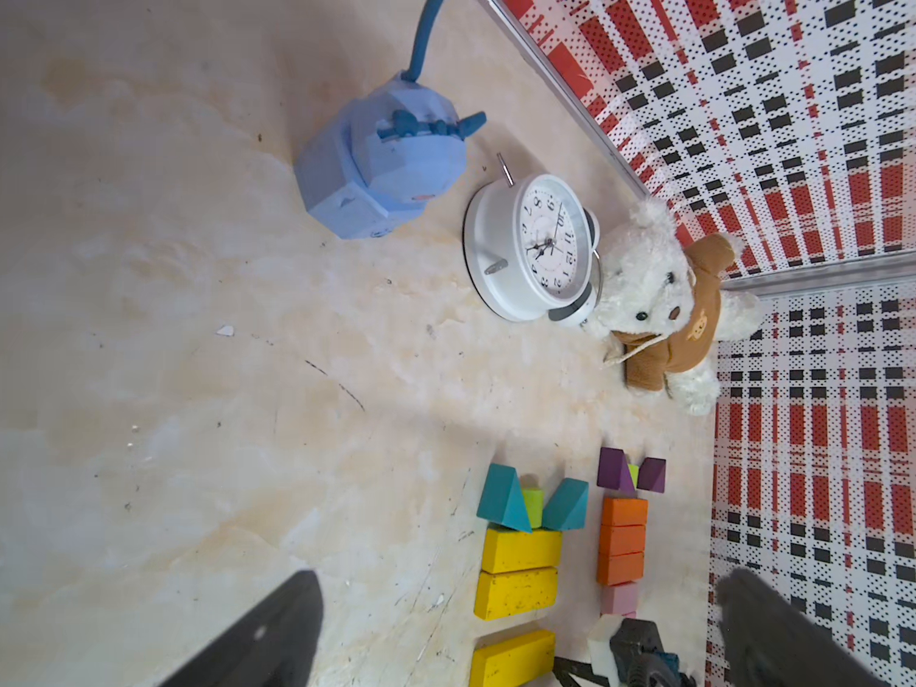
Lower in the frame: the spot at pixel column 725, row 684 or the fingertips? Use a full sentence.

The spot at pixel column 725, row 684 is lower in the frame.

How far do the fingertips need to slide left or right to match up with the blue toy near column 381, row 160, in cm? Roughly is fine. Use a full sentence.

To be in line with the blue toy near column 381, row 160, the fingertips should slide 6 cm to the left.

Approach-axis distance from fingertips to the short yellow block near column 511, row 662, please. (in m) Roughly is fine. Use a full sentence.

The short yellow block near column 511, row 662 lies ahead of the gripper tips, along the gripper axis, by 0.13 m.

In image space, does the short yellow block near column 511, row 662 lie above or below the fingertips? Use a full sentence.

In the photo, the short yellow block near column 511, row 662 is below the fingertips.

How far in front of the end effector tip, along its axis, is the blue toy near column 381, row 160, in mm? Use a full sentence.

Only counting the approach direction, the blue toy near column 381, row 160 is forward of the fingertip plane by 149 mm.

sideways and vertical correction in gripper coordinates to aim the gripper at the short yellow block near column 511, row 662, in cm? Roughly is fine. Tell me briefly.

Move 1 cm to the left and 27 cm down.

